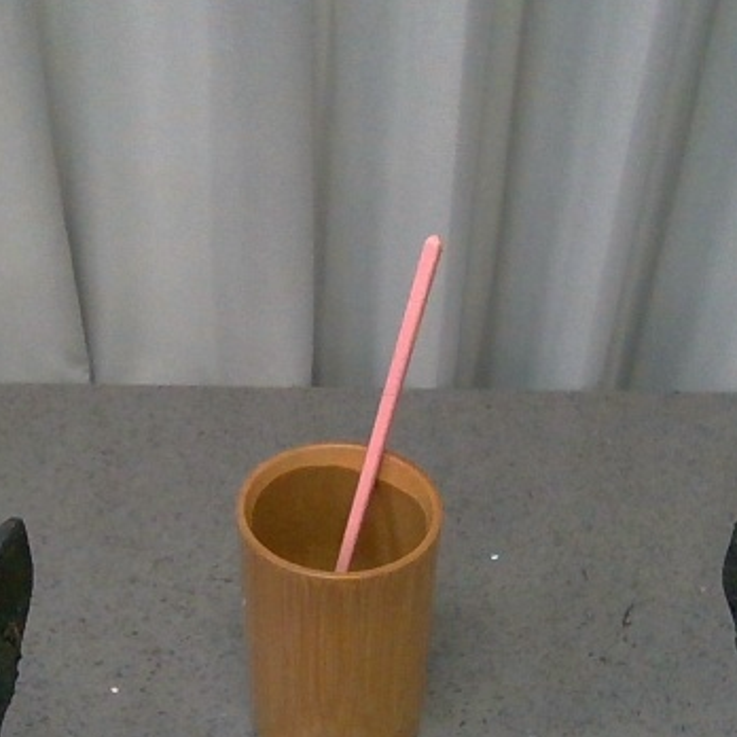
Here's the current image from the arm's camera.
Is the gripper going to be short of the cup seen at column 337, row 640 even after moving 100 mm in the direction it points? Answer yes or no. yes
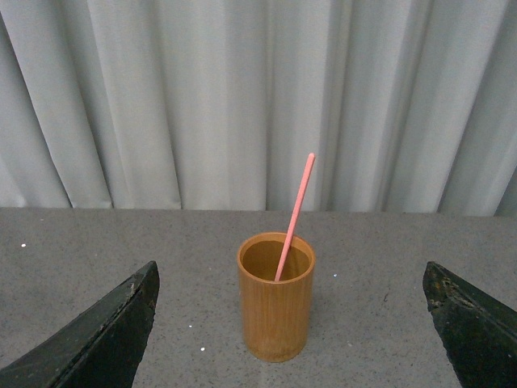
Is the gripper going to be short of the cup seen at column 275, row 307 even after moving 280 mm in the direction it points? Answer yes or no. no
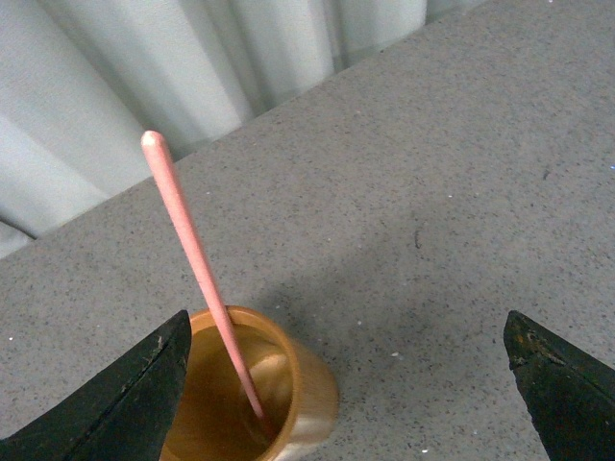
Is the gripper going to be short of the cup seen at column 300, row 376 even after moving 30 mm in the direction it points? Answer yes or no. yes
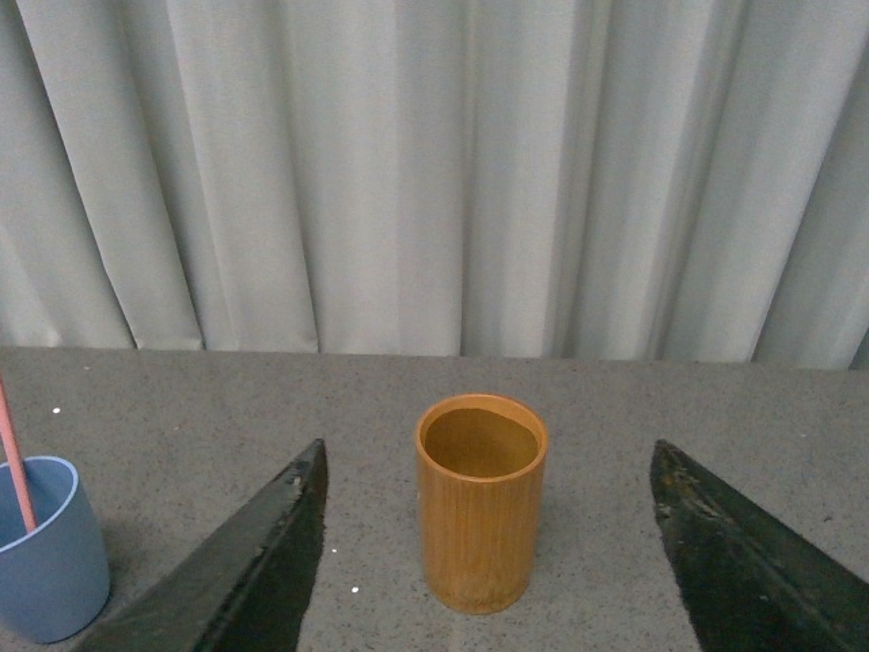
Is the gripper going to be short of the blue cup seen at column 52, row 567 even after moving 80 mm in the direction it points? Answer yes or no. yes
